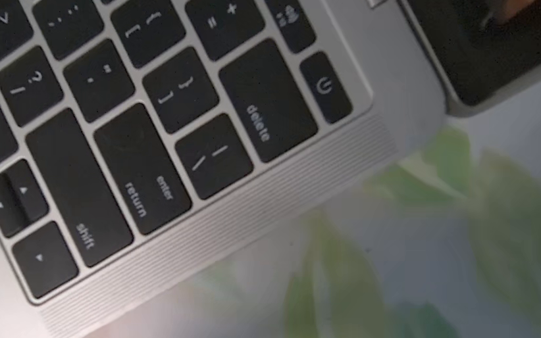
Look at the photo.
How far is the point at (36, 68) located from the point at (395, 50)?
A: 6 centimeters B: 10 centimeters

B

What's the distance from my viewpoint to the point at (409, 309)?
A: 12 centimeters B: 7 centimeters

A

Distance between the point at (516, 52) and the point at (477, 276) please
A: 3 centimeters B: 9 centimeters C: 16 centimeters D: 5 centimeters

D

How far does the camera sit from the point at (297, 100)?
A: 27 centimeters B: 55 centimeters C: 13 centimeters

C

Find the real distance, not the image one, between the point at (297, 100) and the point at (62, 86).
A: 60 centimeters B: 29 centimeters C: 7 centimeters D: 14 centimeters

C

Could you estimate how far the point at (395, 50) is from the camera?
A: 19 centimeters B: 9 centimeters C: 27 centimeters D: 13 centimeters

D

Looking at this photo, what's the depth of the point at (477, 276)?
A: 8 centimeters B: 13 centimeters

B

Find the distance between the point at (516, 52) and the camera.
A: 11 centimeters B: 6 centimeters

A

